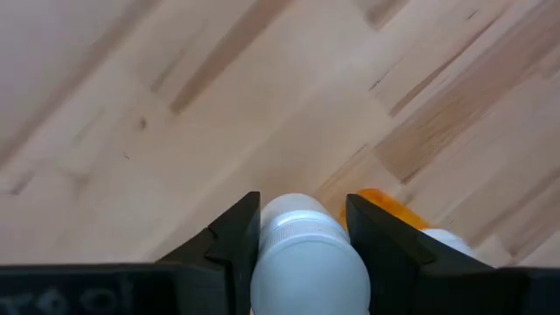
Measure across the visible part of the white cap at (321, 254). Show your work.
Real size ≈ 2.8 cm
Endpoints: (259, 254), (357, 254)
Apparent size = 357 - 259 = 98 px
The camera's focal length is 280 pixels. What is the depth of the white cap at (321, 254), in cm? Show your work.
Distance from the camera = focal length * real size / apparent size = 280 * 2.8 / 98 = 8.0 cm
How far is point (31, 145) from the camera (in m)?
0.14
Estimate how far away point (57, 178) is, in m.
0.15
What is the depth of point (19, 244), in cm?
15.7
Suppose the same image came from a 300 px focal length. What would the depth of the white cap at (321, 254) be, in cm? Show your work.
Distance from the camera = focal length * real size / apparent size = 300 * 2.8 / 98 = 8.6 cm
